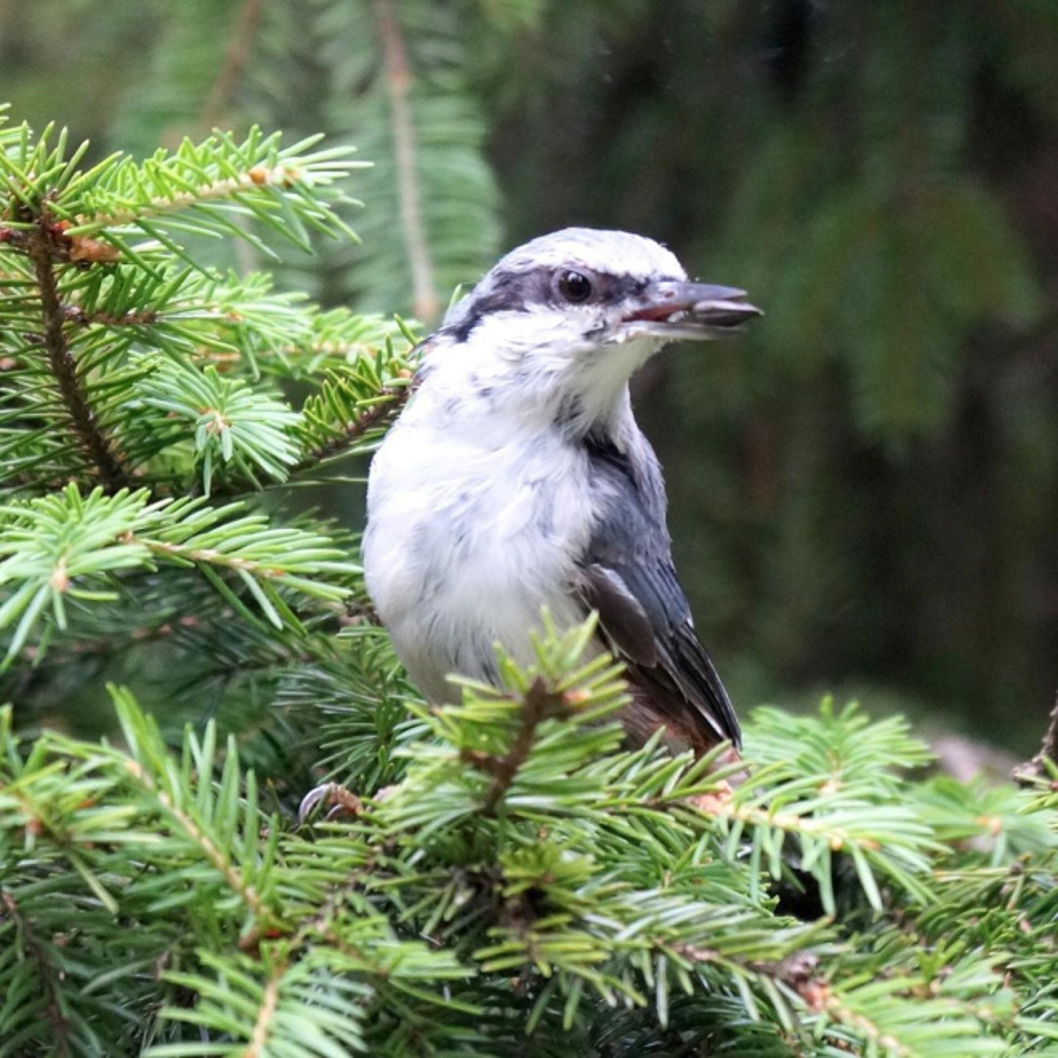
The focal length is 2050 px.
The bird at pixel (545, 483) has a width of 5 cm.
The camera is separated from the bird at pixel (545, 483) by 36 cm.
